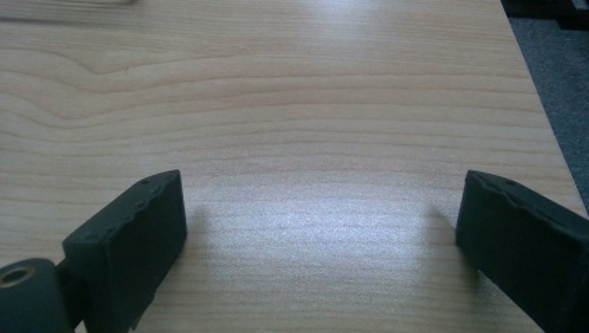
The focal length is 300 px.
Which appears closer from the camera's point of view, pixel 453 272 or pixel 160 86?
pixel 453 272

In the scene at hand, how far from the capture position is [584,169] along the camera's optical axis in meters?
0.80

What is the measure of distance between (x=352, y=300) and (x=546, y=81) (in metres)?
1.19

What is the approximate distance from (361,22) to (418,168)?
82 mm

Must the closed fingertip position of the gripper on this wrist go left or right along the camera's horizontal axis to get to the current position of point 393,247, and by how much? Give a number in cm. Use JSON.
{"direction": "right", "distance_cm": 2.4}

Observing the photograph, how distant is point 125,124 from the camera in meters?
0.12

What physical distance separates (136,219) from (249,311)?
0.05 metres

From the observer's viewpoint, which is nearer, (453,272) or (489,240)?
(489,240)

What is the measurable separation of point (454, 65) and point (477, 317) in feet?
0.34

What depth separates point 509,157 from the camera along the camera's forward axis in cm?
11.6

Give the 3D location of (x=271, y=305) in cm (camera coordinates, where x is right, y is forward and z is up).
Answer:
(-0.7, 9.2, -4.3)

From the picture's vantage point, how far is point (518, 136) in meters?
0.12

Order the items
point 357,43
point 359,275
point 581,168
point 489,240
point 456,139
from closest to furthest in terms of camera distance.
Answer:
point 489,240 → point 359,275 → point 456,139 → point 357,43 → point 581,168

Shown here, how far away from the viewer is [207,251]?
0.326 feet

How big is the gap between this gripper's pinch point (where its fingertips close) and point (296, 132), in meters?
0.02

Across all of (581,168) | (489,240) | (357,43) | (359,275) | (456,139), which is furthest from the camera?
(581,168)

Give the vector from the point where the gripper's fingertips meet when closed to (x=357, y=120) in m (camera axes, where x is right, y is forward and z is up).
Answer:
(0.017, 0.011, 0.025)

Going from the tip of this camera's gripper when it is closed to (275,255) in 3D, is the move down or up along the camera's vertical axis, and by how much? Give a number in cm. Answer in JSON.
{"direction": "down", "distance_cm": 2.3}

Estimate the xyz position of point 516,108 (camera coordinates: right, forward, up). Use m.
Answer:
(0.094, 0.127, 0.024)

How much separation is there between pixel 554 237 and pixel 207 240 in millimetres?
91

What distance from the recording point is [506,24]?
15.2 centimetres

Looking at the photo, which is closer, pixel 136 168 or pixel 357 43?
pixel 136 168

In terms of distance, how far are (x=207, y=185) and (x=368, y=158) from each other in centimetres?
6.1

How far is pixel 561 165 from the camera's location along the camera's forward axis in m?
0.12

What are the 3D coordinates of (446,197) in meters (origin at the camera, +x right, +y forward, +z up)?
(0.055, 0.108, -0.011)

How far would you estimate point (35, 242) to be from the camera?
0.330 ft

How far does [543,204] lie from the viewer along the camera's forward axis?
0.216 ft
